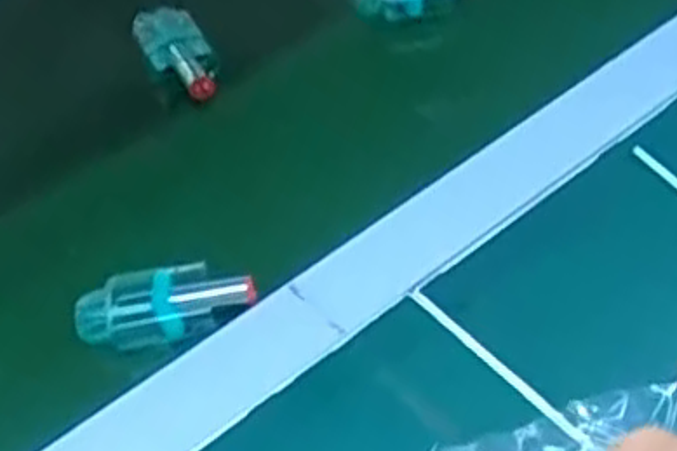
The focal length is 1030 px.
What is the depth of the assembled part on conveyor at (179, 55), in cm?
56.6
